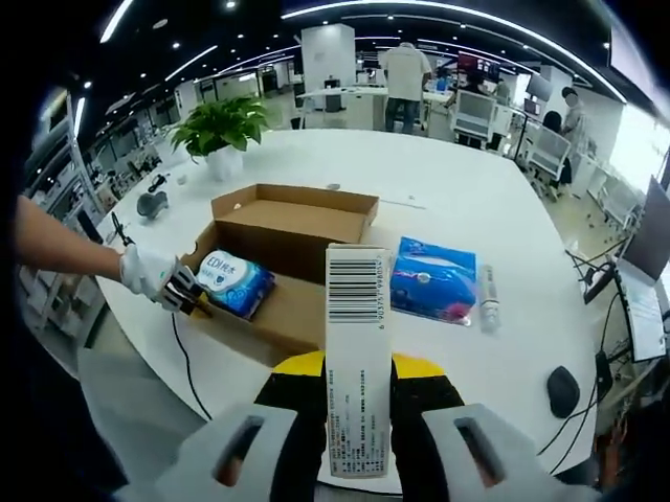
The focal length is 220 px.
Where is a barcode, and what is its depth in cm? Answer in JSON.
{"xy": [354, 279], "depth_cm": 9.8}
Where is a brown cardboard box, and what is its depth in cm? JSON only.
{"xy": [277, 227], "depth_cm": 34.1}
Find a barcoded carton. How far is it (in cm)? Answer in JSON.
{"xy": [359, 363], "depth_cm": 8.7}
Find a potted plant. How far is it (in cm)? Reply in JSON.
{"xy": [217, 131], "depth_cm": 53.3}
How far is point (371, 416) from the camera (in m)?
0.077
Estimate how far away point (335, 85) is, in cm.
407.6
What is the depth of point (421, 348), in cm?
28.4
